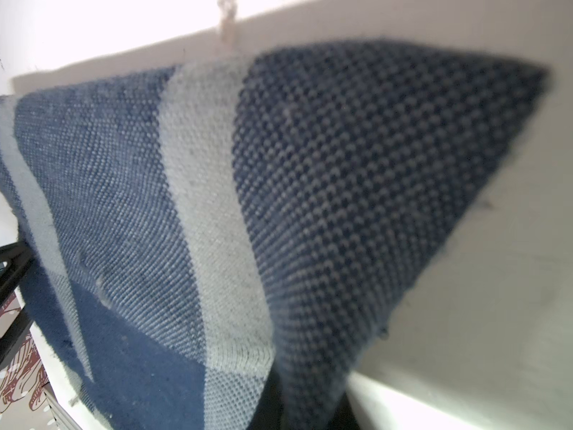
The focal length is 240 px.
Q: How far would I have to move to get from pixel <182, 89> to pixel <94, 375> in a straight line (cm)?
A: 20.2
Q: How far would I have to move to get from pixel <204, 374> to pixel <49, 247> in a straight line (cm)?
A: 12.1
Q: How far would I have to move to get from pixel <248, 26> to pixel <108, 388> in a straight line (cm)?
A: 21.4
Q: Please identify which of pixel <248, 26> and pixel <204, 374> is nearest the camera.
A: pixel <248, 26>
